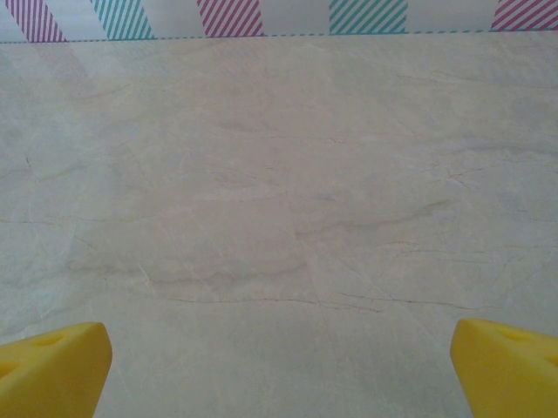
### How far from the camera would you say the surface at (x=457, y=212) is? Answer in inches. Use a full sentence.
By my estimate, the surface at (x=457, y=212) is 7.8 in from the camera.

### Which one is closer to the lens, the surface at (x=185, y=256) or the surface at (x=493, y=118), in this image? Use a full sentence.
Of the two, the surface at (x=185, y=256) and the surface at (x=493, y=118), the one nearest the camera is the surface at (x=185, y=256).

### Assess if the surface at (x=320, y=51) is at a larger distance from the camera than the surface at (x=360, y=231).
yes

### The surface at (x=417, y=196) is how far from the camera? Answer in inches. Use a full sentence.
The surface at (x=417, y=196) appears at a camera distance of 8.4 in.

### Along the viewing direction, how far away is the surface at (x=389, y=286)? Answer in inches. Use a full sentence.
From the viewpoint of this photo, the surface at (x=389, y=286) is 6.9 in away.

